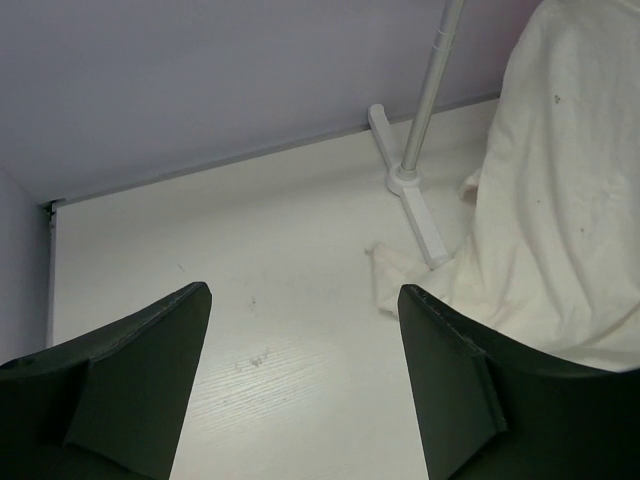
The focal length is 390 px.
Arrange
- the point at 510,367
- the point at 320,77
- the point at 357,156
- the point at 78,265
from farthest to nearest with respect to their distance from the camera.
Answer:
the point at 357,156, the point at 320,77, the point at 78,265, the point at 510,367

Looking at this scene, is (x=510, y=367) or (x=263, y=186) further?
(x=263, y=186)

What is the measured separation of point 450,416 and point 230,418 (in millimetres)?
463

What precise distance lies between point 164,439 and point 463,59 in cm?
81.9

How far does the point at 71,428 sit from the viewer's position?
0.066 meters

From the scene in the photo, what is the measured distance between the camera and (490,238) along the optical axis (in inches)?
22.27

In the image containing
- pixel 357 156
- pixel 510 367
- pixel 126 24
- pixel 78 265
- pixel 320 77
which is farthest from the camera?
pixel 357 156

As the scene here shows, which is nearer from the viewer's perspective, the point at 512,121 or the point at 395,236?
the point at 512,121

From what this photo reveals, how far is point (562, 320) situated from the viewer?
0.489m

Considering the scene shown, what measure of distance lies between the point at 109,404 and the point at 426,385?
7.9 centimetres

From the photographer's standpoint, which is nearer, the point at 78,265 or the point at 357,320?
the point at 357,320

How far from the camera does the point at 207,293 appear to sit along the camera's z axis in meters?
0.143

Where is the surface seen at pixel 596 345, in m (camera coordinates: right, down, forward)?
(0.383, 0.136, 0.528)

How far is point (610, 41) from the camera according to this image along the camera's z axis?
43.2cm

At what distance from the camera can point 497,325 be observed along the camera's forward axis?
0.511 m

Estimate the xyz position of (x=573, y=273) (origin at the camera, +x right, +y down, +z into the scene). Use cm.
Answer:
(32.9, 3.5, 49.4)

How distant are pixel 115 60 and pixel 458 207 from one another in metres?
0.570

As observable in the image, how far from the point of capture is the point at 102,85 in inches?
22.23

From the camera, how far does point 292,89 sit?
0.672 metres

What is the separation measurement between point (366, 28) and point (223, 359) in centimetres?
55.4

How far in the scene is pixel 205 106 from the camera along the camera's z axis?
2.122 feet

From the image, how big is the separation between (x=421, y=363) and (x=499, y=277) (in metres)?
0.494

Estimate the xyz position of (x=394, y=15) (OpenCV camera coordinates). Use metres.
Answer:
(0.126, -0.371, 0.623)
